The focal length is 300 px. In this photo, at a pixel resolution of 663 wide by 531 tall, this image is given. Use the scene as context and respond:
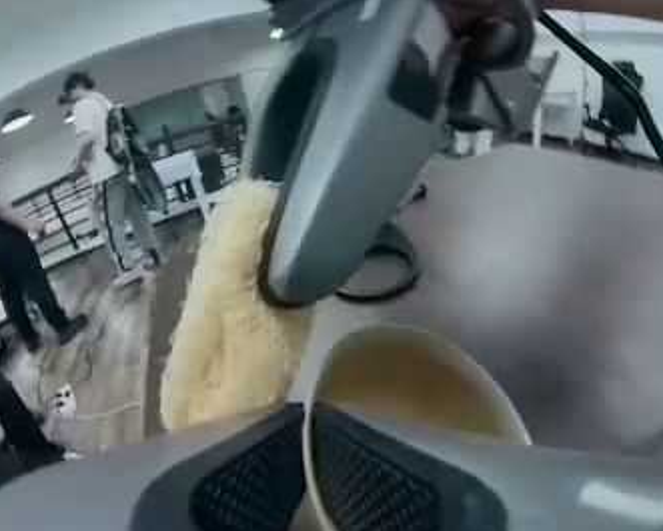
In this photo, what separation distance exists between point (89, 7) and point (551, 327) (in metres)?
3.947

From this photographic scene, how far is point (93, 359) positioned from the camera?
1438 mm

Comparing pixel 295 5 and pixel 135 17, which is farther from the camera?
pixel 135 17

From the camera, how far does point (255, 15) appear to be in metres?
2.740

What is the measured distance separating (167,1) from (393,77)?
3.759m

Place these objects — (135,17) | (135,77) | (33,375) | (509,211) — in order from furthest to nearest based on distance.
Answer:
(135,77)
(135,17)
(33,375)
(509,211)

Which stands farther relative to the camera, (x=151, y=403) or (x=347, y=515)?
(x=151, y=403)

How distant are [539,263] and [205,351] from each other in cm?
46.1

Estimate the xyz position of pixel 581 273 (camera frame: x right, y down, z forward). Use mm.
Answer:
(352, 14, 363)

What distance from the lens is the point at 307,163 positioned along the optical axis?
99 mm

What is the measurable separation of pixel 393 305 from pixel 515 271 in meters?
0.186

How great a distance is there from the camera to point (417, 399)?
15.3cm

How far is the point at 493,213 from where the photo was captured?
0.549m

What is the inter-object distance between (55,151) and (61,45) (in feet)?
5.190

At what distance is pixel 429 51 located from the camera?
0.094 metres

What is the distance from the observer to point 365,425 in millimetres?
72

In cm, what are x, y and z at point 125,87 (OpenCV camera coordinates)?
(-268.3, -236.3, 307.4)

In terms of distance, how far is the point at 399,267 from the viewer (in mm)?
453

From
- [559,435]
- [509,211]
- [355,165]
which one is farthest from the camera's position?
[509,211]

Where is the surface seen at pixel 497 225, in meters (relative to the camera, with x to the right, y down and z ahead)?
(0.299, -0.070, 0.510)

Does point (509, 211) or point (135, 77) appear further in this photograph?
point (135, 77)

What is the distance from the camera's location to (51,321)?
1.596m

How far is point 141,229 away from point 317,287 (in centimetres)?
261.7
